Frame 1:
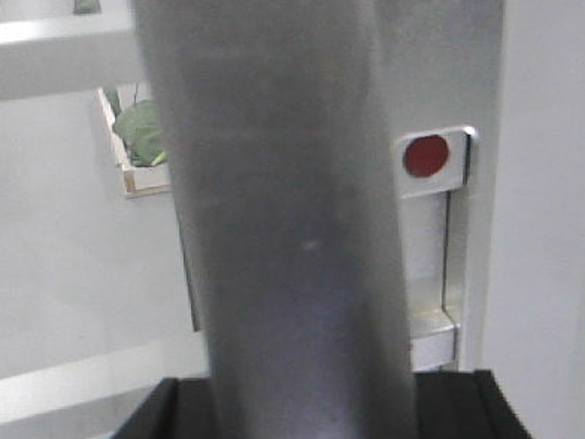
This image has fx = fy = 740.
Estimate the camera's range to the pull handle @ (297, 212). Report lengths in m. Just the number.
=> 0.076
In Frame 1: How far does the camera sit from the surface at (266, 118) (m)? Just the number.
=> 0.073
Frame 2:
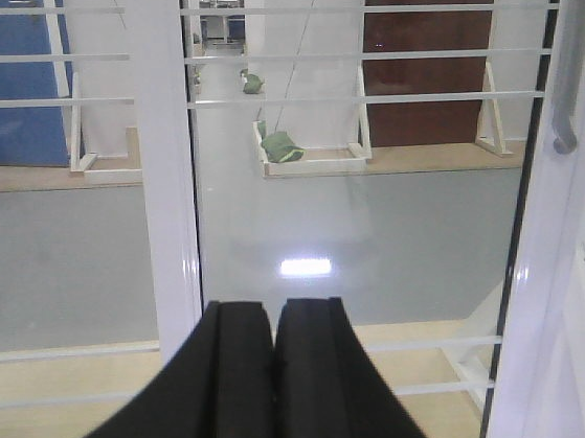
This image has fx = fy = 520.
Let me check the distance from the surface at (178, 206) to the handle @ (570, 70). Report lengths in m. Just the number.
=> 0.657
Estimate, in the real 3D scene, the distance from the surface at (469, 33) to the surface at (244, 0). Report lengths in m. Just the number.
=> 0.359
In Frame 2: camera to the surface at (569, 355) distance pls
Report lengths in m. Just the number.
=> 0.991
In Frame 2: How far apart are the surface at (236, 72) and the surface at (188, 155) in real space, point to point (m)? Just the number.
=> 0.150
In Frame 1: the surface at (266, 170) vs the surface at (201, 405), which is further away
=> surface at (201, 405)
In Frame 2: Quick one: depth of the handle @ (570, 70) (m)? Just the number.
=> 0.835
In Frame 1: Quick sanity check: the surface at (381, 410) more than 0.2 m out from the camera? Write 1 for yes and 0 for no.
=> 0
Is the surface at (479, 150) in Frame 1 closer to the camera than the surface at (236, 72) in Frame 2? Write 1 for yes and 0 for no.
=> 1
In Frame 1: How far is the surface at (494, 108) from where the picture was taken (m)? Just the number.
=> 0.231
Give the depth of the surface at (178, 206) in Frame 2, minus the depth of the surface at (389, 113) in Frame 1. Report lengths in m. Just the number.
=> 0.604
